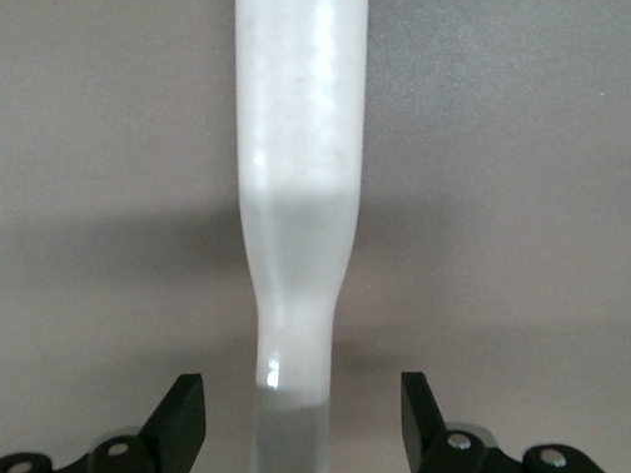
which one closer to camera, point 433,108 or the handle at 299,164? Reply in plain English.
The handle at 299,164 sits closer.
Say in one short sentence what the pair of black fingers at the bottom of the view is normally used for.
They are normally used to grip and hold objects.
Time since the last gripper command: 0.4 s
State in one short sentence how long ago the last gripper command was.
The last gripper command was 0.4 s ago.
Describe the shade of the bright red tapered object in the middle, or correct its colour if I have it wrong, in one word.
White
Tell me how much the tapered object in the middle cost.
Can't tell from a photo.
